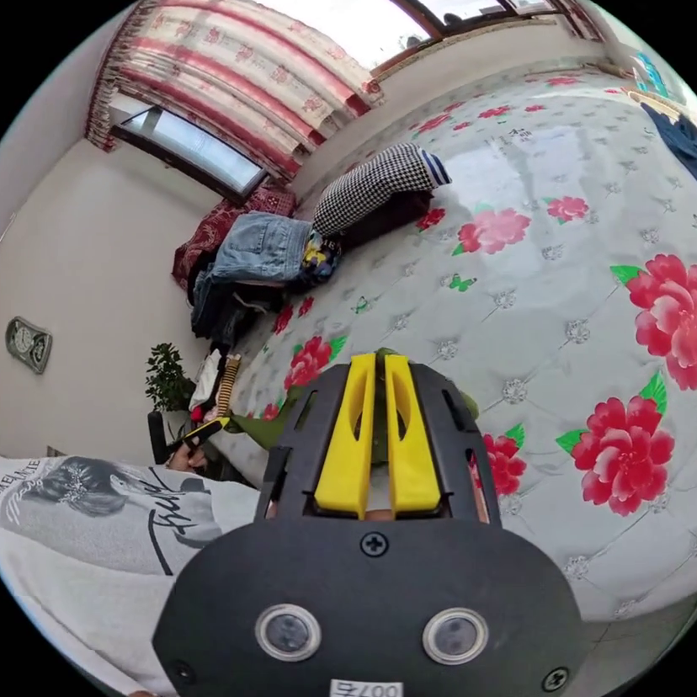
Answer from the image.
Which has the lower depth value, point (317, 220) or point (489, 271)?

point (489, 271)

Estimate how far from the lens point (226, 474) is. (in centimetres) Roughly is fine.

160

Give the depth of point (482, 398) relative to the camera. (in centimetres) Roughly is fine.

30

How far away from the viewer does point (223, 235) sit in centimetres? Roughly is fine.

156

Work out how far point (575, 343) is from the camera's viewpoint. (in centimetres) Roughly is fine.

23

